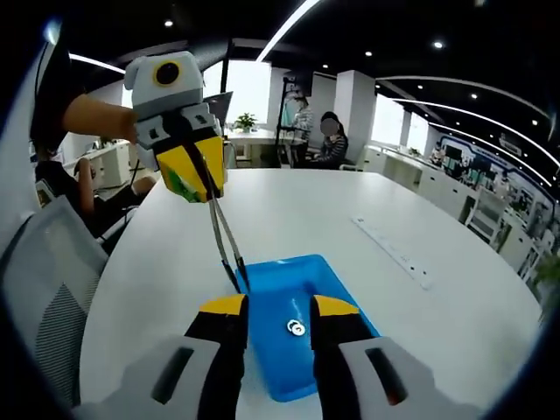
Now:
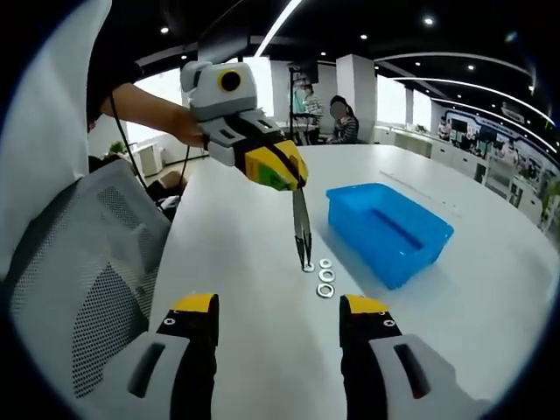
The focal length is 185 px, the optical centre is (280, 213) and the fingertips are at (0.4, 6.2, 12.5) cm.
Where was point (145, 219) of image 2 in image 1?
[84, 255]
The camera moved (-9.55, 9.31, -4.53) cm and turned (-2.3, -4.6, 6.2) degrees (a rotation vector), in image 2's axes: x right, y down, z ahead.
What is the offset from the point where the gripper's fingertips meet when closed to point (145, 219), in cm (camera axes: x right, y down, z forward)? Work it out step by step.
Match in image 1: (84, 255)
Lens distortion: too large to triangulate
Estimated depth ≈ 25.1 cm
Right of the camera ≈ -22.7 cm
Down from the camera ≈ 0.9 cm
Offset = (right, down, depth) − fingertips = (-22.7, 0.9, 25.1) − (0.4, 6.2, 12.5) = (-23.1, -5.3, 12.6) cm
If I closed now, would that point be between the fingertips? no
